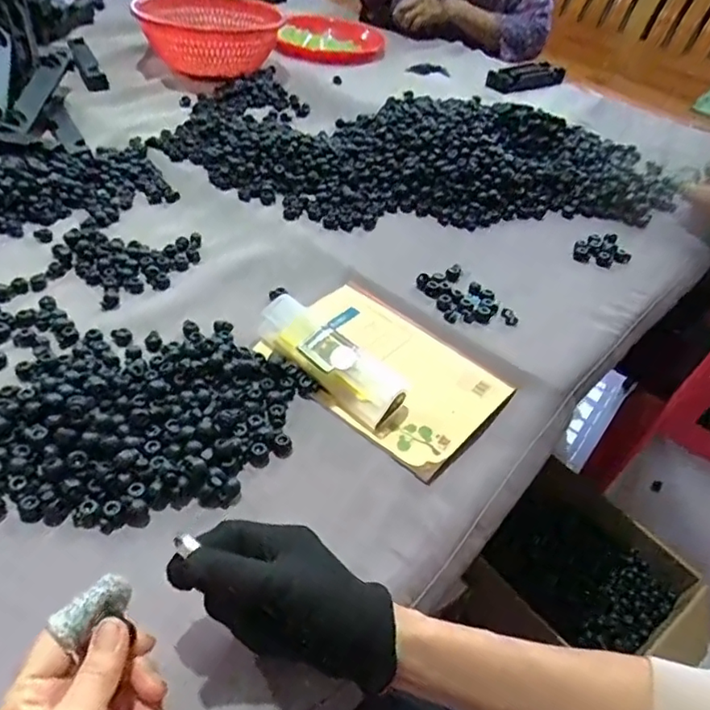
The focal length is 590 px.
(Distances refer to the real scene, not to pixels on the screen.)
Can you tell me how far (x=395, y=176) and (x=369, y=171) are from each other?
1.53 inches

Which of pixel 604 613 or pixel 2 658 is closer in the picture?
pixel 2 658

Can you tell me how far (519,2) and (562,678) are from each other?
1.58 metres

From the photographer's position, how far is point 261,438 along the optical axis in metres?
0.47

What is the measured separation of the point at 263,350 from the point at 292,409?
81mm

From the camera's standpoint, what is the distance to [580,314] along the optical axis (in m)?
0.64

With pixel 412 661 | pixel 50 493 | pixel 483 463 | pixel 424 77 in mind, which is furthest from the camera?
pixel 424 77

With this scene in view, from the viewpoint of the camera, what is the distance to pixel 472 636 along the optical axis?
1.107 ft

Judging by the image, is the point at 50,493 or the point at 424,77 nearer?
the point at 50,493

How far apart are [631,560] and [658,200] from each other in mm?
535

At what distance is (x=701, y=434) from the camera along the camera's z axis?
2.906 ft

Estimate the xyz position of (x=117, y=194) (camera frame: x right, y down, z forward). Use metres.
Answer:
(-0.306, -0.206, 0.748)

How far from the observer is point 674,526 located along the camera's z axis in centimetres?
122.2

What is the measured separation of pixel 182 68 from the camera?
3.404 ft

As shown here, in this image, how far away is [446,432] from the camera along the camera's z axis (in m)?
0.50

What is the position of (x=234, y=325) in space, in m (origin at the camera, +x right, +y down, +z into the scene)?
(-0.121, -0.029, 0.582)

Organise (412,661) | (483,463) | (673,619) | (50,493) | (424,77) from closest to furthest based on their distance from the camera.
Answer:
(412,661)
(50,493)
(483,463)
(673,619)
(424,77)

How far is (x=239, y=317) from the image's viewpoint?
592 mm

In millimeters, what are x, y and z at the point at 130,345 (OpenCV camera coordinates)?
(-212, -9, 546)

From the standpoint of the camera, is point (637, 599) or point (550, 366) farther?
point (637, 599)

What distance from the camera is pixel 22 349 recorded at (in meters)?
0.52

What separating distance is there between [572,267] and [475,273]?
0.455 feet

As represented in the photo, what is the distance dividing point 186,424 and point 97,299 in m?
0.21
